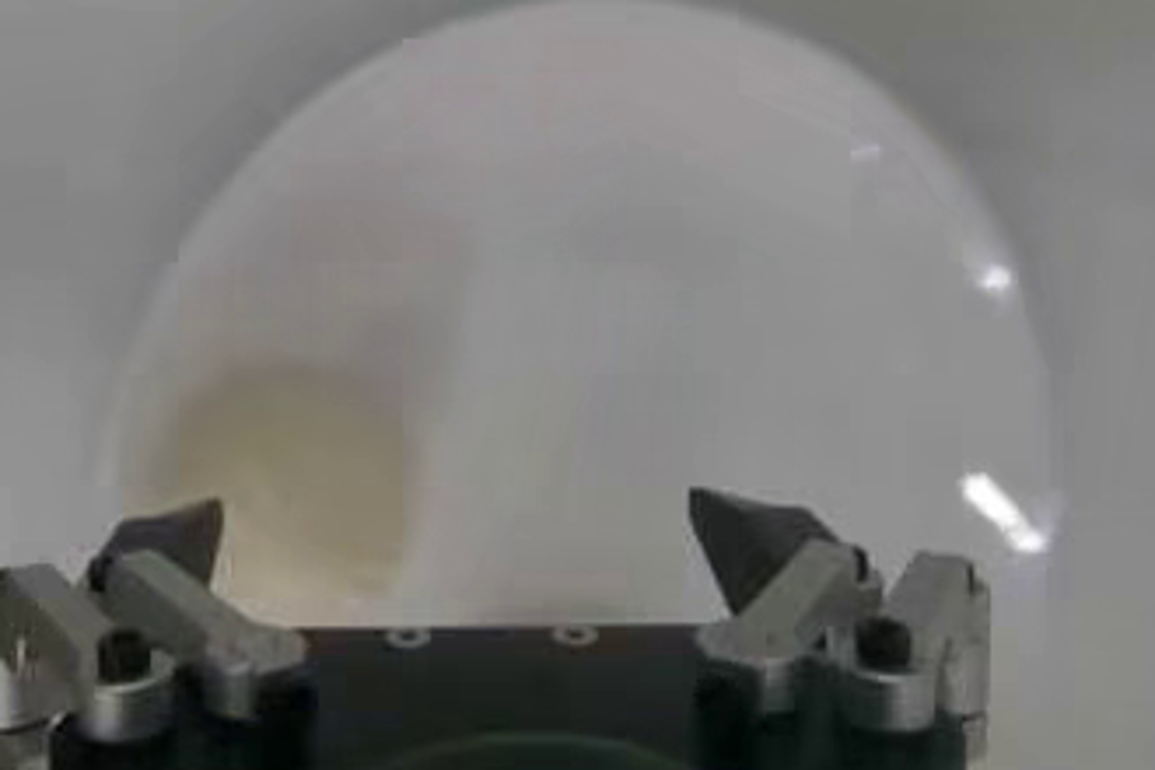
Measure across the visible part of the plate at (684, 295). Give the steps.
True span ≈ 28.3 cm
Opposite edges: (150, 315), (1021, 303)
Span in the image = √((1021 - 150)² + (315 - 303)²) = 871 px
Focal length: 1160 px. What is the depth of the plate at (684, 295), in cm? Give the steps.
Distance from the camera = focal length · true span / span in the image = 1160 · 28.3 / 871 = 37.7 cm
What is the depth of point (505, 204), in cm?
36.3
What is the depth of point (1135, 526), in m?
0.423
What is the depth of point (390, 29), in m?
0.360
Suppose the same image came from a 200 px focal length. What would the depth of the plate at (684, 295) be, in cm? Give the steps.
Distance from the camera = focal length · true span / span in the image = 200 · 28.3 / 871 = 6.5 cm
